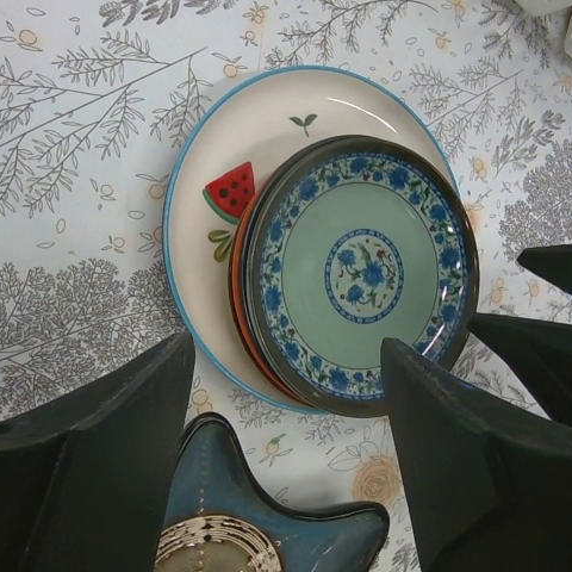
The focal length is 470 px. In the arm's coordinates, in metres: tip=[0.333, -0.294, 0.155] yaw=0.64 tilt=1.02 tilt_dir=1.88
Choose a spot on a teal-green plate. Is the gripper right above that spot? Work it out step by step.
Teal-green plate: at (361, 256)
Where the gripper would land: (178, 334)
Gap right in the picture ≈ 0.089 m
Gap up in the picture ≈ 0.045 m
Picture right, in the arm's axes = (cos(yaw), sin(yaw)) = (cos(0.64), sin(0.64)) = (0.802, 0.597)
Picture up, in the arm's axes = (-sin(yaw), cos(yaw)) = (-0.597, 0.802)
Move = gap right · picture right + gap up · picture up = 0.089 · (0.802, 0.597) + 0.045 · (-0.597, 0.802) = (0.045, 0.089) m
New position = tip + move = (0.333, -0.294) + (0.045, 0.089) = (0.378, -0.205) m
Length of the move = √(0.045² + 0.089²) = 0.100 m
Lined up (within 0.02 m)? 0.100 ≥ 0.02, so no
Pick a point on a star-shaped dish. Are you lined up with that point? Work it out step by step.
Star-shaped dish: at (223, 524)
Where the gripper would land: (178, 334)
Gap right in the picture ≈ 0.026 m
Gap up in the picture ≈ -0.109 m
Picture right, in the arm's axes = (cos(yaw), sin(yaw)) = (cos(0.64), sin(0.64)) = (0.802, 0.597)
Picture up, in the arm's axes = (-sin(yaw), cos(yaw)) = (-0.597, 0.802)
Move = gap right · picture right + gap up · picture up = 0.026 · (0.802, 0.597) + (-0.109) · (-0.597, 0.802) = (0.086, -0.072) m
New position = tip + move = (0.333, -0.294) + (0.086, -0.072) = (0.419, -0.366) m
Length of the move = √(0.086² + (-0.072)²) = 0.112 m
Lined up (within 0.02 m)? 0.112 ≥ 0.02, so no
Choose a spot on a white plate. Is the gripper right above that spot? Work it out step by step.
White plate: at (249, 125)
Where the gripper would land: (178, 334)
Gap right in the picture ≈ 0.030 m
Gap up in the picture ≈ 0.117 m
Picture right, in the arm's axes = (cos(yaw), sin(yaw)) = (cos(0.64), sin(0.64)) = (0.802, 0.597)
Picture up, in the arm's axes = (-sin(yaw), cos(yaw)) = (-0.597, 0.802)
Move = gap right · picture right + gap up · picture up = 0.030 · (0.802, 0.597) + 0.117 · (-0.597, 0.802) = (-0.046, 0.112) m
New position = tip + move = (0.333, -0.294) + (-0.046, 0.112) = (0.287, -0.182) m
Length of the move = √((-0.046)² + 0.112²) = 0.121 m
Lined up (within 0.02 m)? 0.121 ≥ 0.02, so no
